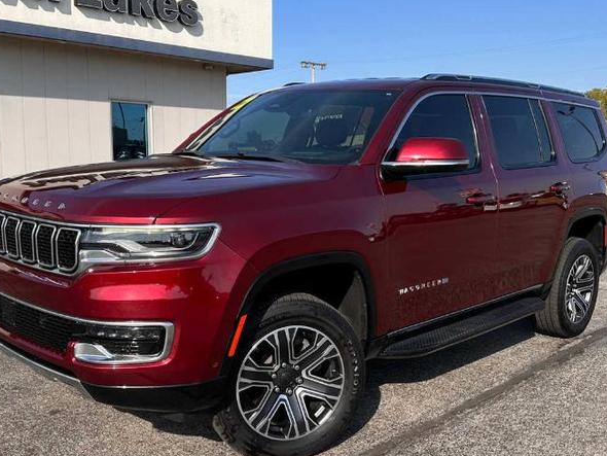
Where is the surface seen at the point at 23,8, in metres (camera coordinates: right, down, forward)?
(-4.97, -3.89, 11.99)

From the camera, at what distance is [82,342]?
297 centimetres

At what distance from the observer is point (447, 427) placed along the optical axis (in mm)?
3883

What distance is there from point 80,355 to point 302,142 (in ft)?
6.20

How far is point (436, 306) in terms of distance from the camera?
4173mm

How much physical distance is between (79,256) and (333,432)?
1557mm

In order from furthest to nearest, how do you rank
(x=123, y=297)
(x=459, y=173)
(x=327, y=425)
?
(x=459, y=173)
(x=327, y=425)
(x=123, y=297)

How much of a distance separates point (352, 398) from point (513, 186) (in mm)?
2028

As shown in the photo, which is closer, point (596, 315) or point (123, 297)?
point (123, 297)

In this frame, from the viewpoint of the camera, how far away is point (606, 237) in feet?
20.1

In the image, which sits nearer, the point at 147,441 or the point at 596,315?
the point at 147,441

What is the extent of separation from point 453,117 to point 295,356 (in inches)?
79.2

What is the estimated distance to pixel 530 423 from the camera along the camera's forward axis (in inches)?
156

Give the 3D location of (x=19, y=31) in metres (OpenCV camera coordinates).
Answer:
(-4.97, -3.44, 11.81)

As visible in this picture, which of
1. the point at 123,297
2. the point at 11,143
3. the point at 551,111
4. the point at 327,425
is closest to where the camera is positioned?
the point at 123,297

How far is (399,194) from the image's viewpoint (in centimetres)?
384

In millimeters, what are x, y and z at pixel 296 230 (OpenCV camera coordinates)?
(-33, 9, 3272)

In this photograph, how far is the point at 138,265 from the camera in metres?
2.91

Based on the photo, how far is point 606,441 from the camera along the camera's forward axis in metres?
3.75

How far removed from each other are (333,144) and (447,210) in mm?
778

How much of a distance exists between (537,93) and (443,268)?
2.10 meters

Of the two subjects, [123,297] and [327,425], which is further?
[327,425]

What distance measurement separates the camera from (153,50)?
13.9 meters
